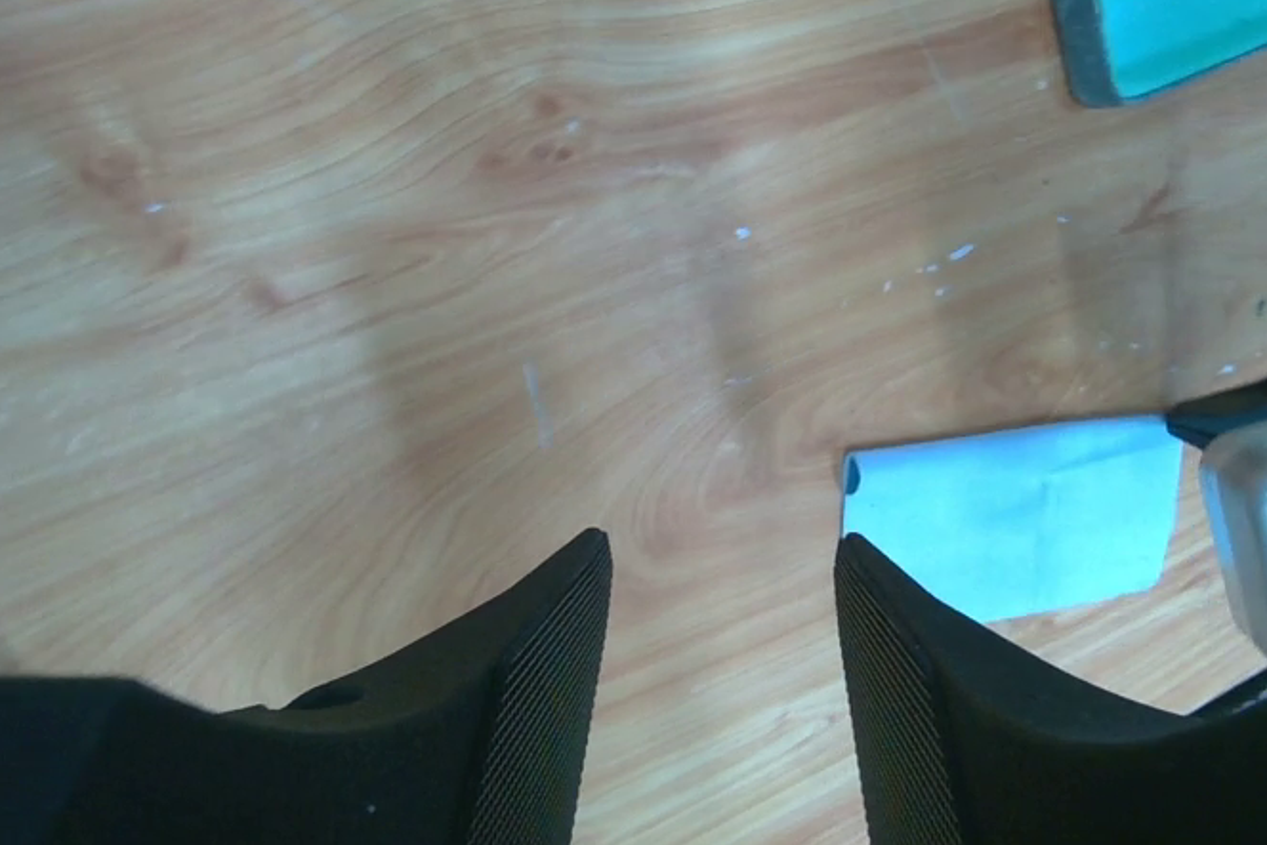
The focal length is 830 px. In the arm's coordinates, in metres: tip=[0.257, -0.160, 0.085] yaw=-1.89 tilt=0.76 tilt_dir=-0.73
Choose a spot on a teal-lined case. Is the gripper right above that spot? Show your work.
Teal-lined case: at (1214, 23)
Where the gripper would land: (614, 456)
Gap right in the picture ≈ 0.190 m
Gap up in the picture ≈ 0.130 m
Picture right, in the arm's axes = (cos(yaw), sin(yaw)) = (cos(-1.89), sin(-1.89)) = (-0.314, -0.949)
Picture up, in the arm's axes = (-sin(yaw), cos(yaw)) = (0.949, -0.314)
Move = gap right × picture right + gap up × picture up = 0.190 × (-0.314, -0.949) + 0.130 × (0.949, -0.314) = (0.064, -0.221) m
Target = tip + move = (0.257, -0.160) + (0.064, -0.221) = (0.321, -0.381) m
Length of the move = √(0.064² + (-0.221)²) = 0.230 m
Lined up (within 0.02 m)? 0.230 ≥ 0.02, so no
